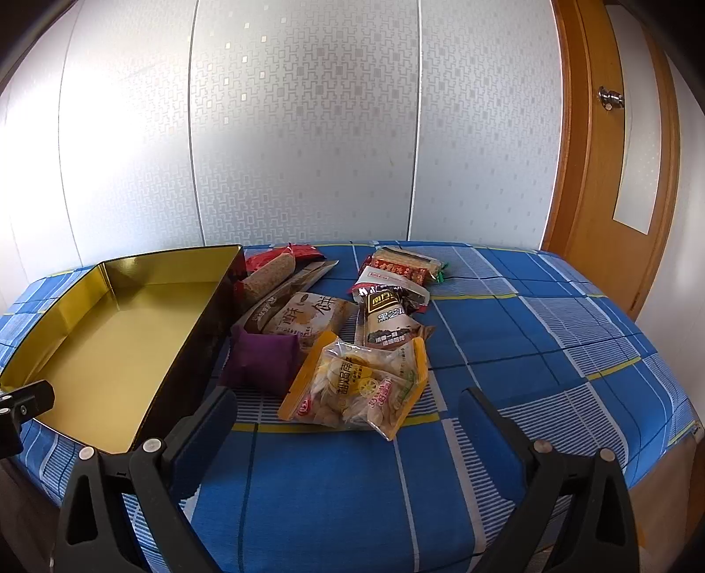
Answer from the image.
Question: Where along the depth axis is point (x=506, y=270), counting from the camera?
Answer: 0.357 m

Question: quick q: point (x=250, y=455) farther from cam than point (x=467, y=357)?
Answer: no

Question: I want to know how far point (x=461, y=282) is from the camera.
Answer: 0.325 m

